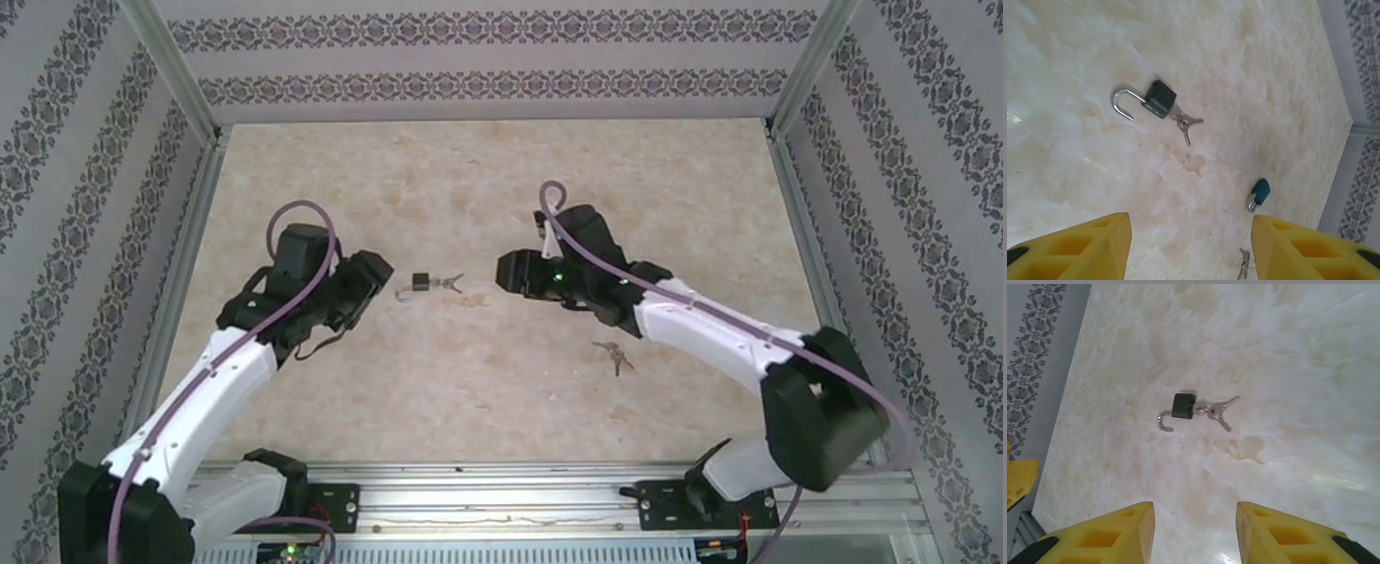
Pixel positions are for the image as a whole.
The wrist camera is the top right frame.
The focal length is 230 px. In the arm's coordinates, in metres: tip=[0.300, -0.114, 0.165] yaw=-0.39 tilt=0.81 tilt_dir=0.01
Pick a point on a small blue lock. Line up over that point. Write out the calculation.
Small blue lock: at (1259, 192)
Going straight down, the gripper lands at: (1072, 159)
Error right in the picture ≈ 0.293 m
Error up in the picture ≈ -0.106 m
Picture right, in the arm's axes = (cos(yaw), sin(yaw)) = (cos(-0.39), sin(-0.39)) = (0.925, -0.380)
Picture up, in the arm's axes = (-sin(yaw), cos(yaw)) = (0.380, 0.925)
Move = error right * picture right + error up * picture up = 0.293 * (0.925, -0.380) + (-0.106) * (0.380, 0.925) = (0.231, -0.209) m
Goal = tip + move = (0.300, -0.114) + (0.231, -0.209) = (0.531, -0.323) m
Length of the move = sqrt(0.231^2 + (-0.209)^2) = 0.312 m
Lined up before moving (within 0.02 m)? 0.312 >= 0.02, so no
